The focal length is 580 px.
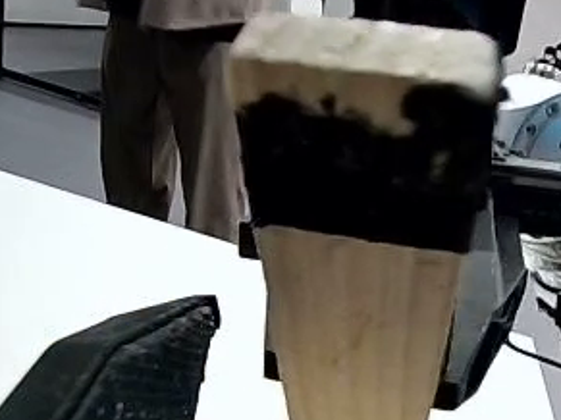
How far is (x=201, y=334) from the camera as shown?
0.317ft

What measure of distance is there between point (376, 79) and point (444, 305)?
41 mm

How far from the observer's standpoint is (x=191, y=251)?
0.630 metres

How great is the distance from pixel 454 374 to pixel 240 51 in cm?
9.5

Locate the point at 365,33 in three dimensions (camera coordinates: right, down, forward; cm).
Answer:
(1.1, -2.3, 7.8)

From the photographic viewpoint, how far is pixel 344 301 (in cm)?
9.7

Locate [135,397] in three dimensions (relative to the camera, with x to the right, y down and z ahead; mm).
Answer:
(-18, 23, 74)

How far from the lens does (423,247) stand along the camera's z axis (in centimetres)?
8.6

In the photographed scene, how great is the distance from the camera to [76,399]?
0.212ft

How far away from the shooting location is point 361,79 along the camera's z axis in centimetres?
7.3

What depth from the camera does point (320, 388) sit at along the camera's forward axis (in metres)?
0.115

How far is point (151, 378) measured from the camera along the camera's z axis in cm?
7.8

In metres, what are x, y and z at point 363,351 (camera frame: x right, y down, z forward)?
(0.015, 0.026, 0.105)

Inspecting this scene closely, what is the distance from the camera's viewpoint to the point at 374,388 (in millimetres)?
112
